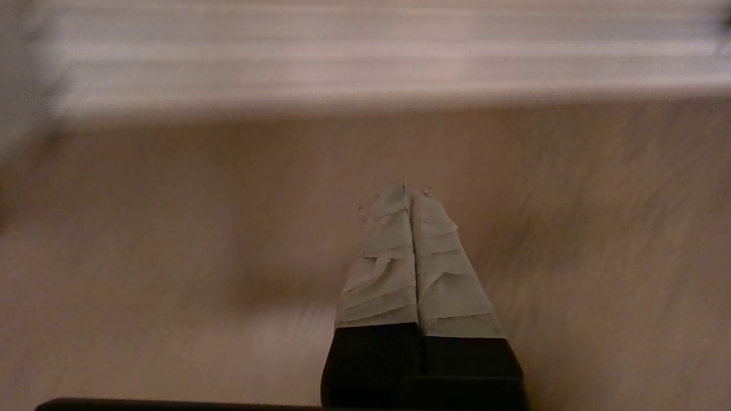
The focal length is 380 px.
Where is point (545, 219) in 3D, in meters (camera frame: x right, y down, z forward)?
(0.301, 0.023, 0.634)

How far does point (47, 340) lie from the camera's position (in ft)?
1.520

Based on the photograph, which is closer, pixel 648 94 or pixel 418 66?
pixel 418 66

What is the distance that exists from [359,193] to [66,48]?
33.9 centimetres

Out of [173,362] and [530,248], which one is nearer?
[173,362]

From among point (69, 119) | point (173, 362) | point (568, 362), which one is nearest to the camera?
point (69, 119)

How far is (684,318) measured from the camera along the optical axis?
81.8 cm

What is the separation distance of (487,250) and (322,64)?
1.284ft

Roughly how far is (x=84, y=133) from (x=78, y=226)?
0.108m

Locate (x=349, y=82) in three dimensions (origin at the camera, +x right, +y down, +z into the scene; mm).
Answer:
(-17, -131, 412)

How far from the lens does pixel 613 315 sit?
748mm

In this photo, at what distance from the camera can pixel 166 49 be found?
35.6 centimetres

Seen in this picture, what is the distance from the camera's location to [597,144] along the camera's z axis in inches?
24.59

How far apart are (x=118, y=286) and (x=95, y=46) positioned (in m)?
0.282

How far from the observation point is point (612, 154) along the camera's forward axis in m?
0.639

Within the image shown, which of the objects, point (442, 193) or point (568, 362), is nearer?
point (442, 193)

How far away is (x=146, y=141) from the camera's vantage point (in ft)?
1.436

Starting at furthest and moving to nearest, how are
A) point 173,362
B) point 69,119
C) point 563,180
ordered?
1. point 563,180
2. point 173,362
3. point 69,119

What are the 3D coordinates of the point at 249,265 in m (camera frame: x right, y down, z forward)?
(-0.154, 0.080, 0.509)

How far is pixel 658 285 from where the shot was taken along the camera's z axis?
30.06 inches

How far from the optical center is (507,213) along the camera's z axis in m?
0.608

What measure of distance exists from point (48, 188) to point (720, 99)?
103.7 centimetres

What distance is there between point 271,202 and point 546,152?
426 millimetres
